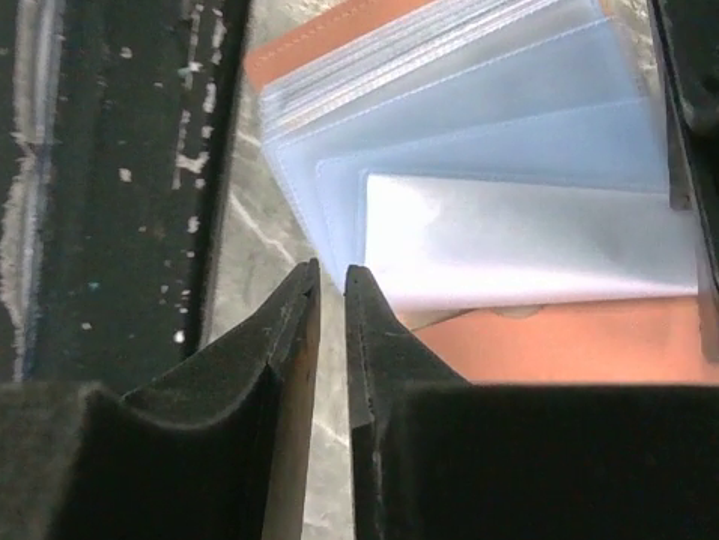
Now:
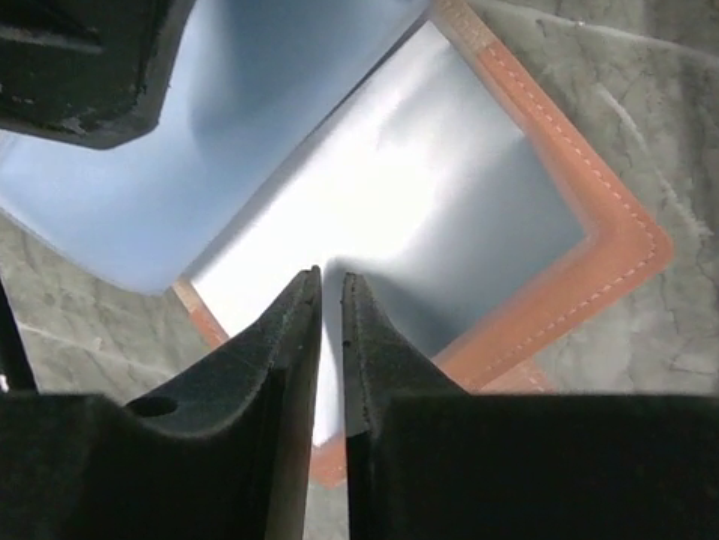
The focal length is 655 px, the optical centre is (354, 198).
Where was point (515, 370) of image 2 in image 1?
hidden
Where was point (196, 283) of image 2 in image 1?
hidden
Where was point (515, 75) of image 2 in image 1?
hidden
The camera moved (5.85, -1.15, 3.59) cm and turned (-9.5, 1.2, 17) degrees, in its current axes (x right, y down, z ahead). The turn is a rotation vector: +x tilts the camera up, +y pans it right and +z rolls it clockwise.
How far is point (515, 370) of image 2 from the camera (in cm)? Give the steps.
Same point in image 1: hidden, so can't triangulate
Depth ≈ 17.4 cm
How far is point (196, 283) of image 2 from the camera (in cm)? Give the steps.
Same point in image 1: hidden, so can't triangulate
Depth ≈ 16.7 cm
